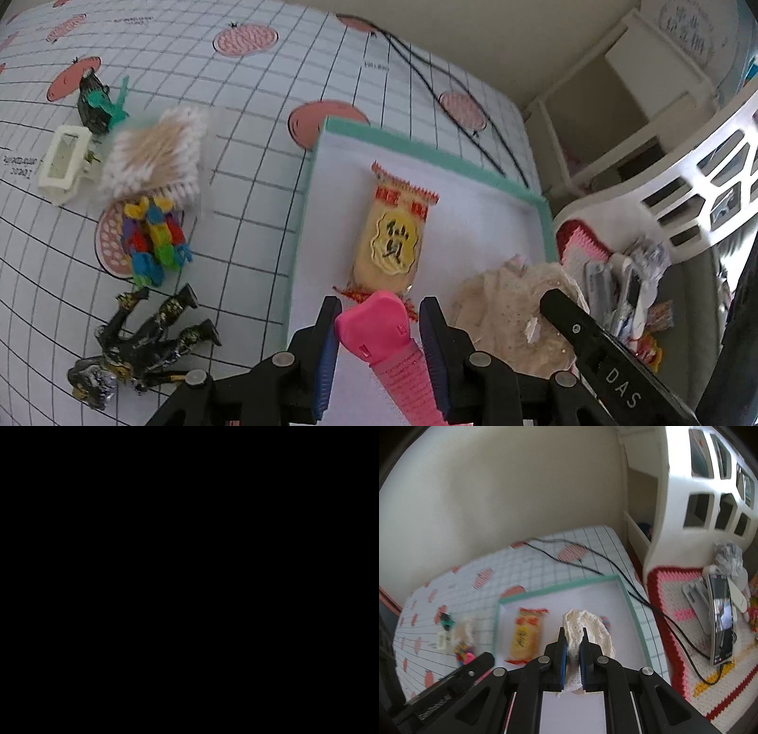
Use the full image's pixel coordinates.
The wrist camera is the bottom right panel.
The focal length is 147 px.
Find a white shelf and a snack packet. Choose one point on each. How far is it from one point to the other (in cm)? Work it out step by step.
White shelf: at (675, 508), depth ≈ 12.6 cm
Snack packet: at (526, 634), depth ≈ 19.8 cm
Offset across the image ≈ 25.6 cm
Depth offset = 19.8 − 12.6 = 7.2 cm
Distance = √(offset across the image² + depth offset²) = √(25.6² + 7.2²) = 26.6 cm
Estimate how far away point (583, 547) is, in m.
0.31
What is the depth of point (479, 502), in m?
0.31
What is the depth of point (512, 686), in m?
0.06
